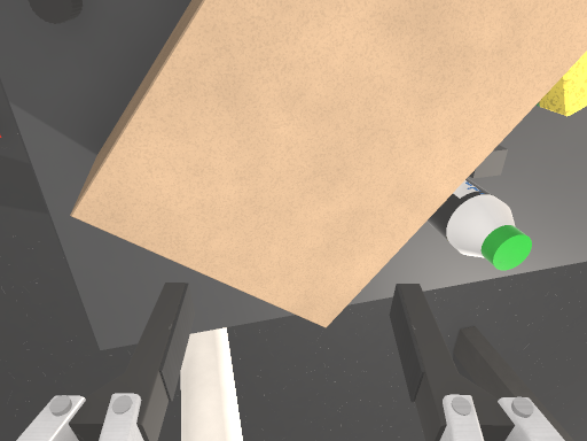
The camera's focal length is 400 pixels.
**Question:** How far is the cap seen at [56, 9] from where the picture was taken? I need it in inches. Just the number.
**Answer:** 8.1

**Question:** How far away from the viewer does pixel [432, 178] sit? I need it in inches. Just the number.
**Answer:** 9.8

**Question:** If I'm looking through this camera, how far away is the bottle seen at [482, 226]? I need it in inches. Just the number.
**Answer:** 11.1

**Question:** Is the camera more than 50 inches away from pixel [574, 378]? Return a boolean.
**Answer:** True

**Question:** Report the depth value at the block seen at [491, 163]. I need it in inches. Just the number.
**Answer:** 13.4

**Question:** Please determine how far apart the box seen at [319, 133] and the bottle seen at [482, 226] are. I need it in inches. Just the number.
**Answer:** 5.8

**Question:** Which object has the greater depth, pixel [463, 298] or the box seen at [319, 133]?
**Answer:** pixel [463, 298]

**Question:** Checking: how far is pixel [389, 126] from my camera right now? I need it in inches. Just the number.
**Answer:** 8.8

